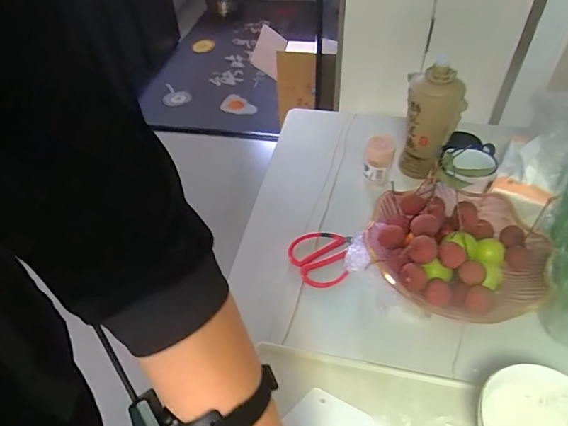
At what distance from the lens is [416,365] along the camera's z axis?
54.3cm

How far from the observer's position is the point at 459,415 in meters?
0.492

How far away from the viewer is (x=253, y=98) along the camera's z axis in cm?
204.5

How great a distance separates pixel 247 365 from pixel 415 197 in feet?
1.390

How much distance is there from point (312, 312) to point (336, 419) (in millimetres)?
153

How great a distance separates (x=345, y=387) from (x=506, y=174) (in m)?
0.406

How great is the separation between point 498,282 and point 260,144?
147.9 cm

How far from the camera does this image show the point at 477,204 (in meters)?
0.660

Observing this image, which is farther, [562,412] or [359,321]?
[359,321]

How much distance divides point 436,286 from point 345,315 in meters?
0.131

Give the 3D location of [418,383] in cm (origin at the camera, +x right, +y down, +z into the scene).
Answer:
(16.6, 21.1, 52.1)

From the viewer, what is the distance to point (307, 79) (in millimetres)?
1649

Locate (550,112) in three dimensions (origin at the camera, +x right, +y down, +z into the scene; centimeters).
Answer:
(39.3, -14.9, 62.3)

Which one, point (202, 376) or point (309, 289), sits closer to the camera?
point (202, 376)

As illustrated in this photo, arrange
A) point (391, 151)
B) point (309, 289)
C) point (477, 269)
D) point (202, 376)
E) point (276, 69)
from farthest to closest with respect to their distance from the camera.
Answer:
point (276, 69), point (391, 151), point (309, 289), point (477, 269), point (202, 376)

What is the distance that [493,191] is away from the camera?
2.151ft

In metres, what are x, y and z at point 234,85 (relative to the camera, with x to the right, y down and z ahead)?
(-0.252, -0.651, 2.162)

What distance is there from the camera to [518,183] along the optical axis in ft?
2.099

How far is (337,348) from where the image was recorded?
58.6cm

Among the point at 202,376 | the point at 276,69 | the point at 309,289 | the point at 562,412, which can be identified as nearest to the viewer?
the point at 202,376

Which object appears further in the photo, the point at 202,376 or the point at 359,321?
the point at 359,321

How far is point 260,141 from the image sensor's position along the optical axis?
1.917 metres

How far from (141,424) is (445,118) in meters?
0.581
